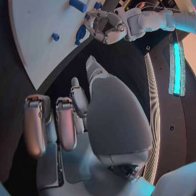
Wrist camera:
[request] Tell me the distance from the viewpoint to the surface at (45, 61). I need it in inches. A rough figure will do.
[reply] Seen from the camera, the surface at (45, 61) lies at a depth of 6 in.
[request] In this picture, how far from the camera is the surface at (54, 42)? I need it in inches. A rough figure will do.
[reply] The depth of the surface at (54, 42) is 5 in.
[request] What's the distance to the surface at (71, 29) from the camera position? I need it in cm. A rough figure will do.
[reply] Along the camera's viewing axis, the surface at (71, 29) is 17 cm out.
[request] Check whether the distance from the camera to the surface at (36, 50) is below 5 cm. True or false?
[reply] false
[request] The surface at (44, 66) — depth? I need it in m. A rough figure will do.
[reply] The depth of the surface at (44, 66) is 0.16 m.
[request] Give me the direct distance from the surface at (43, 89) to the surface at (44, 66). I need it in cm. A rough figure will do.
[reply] The segment joining the surface at (43, 89) and the surface at (44, 66) has a length of 13 cm.
